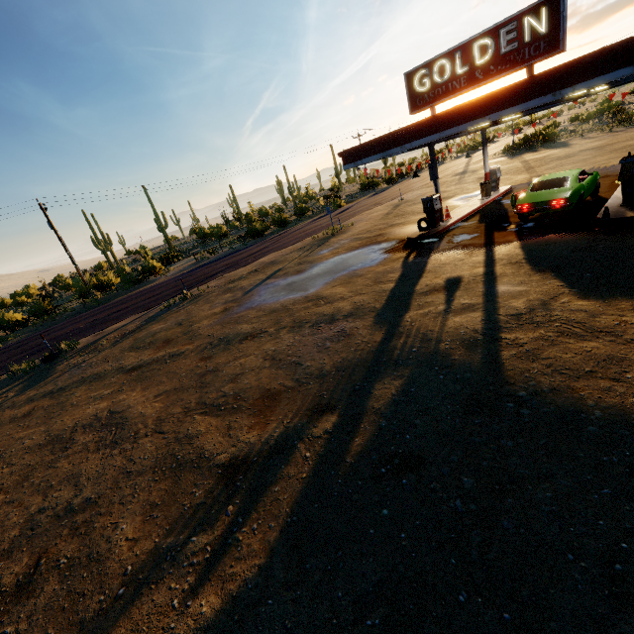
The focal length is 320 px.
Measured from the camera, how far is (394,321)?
8.40 metres

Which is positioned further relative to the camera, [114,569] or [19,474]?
[19,474]

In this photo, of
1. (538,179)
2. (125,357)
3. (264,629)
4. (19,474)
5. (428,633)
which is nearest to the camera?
(428,633)

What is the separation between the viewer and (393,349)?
7.20 m

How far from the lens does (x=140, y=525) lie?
490 cm

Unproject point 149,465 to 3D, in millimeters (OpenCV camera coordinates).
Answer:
(-3215, 2836, 6070)

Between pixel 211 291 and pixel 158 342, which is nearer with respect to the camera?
pixel 158 342

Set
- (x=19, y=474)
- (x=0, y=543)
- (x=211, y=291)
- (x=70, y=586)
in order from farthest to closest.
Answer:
(x=211, y=291) > (x=19, y=474) > (x=0, y=543) > (x=70, y=586)

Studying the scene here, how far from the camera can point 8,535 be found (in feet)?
18.0

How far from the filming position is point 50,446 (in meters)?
7.75

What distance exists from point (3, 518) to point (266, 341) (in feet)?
21.2

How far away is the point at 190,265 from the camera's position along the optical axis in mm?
29688

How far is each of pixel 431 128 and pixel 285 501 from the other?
41.7ft

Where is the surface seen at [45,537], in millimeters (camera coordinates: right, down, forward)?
(-4483, 3634, 5227)

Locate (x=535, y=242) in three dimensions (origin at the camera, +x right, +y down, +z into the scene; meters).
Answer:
(7.31, -2.50, 10.61)

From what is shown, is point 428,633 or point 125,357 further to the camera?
point 125,357

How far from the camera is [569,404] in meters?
4.62

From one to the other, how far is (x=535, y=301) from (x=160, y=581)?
28.1ft

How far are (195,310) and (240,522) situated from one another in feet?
39.0

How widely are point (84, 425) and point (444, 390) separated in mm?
8731

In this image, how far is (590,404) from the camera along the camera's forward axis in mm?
4520

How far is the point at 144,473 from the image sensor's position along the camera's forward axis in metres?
5.92

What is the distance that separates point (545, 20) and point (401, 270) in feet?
28.4
